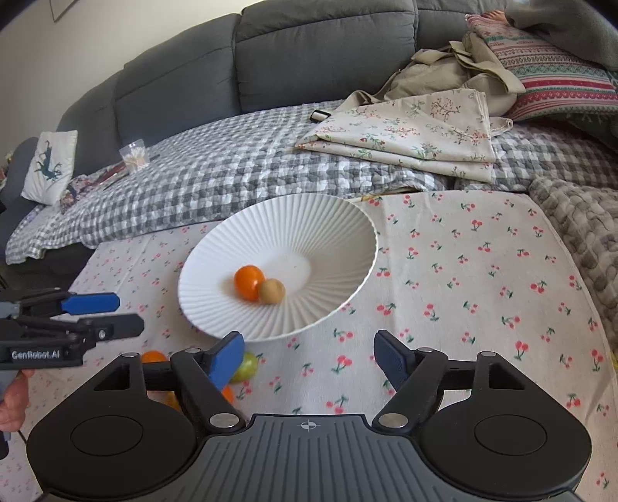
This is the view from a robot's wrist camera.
Q: Can you tell how far point <450, 236> is from the camera, in centimetres?
A: ~29.7 centimetres
Q: Does point <101, 322> or point <141, 268> sit farther from the camera?
A: point <141, 268>
Q: Please compute the straight-line distance between point <429, 309> and point <342, 390>. Use centimetres.
A: ~10.6 centimetres
Q: depth from camera for point <77, 149>
Use centimetres.
A: ~92.8 centimetres
Q: Quick one: depth of point <429, 309>, in centimetres?
A: ~24.3 centimetres
Q: Between point <101, 322> and point <77, 149>, how far is it, in centimetres?
A: ~133.2 centimetres
Q: Check: point <189, 390> nearer than 9 centimetres to camera?
A: yes
